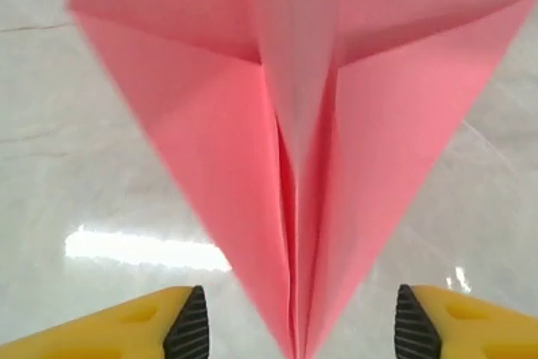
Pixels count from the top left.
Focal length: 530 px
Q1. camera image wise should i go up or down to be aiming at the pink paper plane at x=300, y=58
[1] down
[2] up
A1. [2] up

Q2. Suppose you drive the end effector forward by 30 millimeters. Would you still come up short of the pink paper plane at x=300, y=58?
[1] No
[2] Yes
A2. [2] Yes

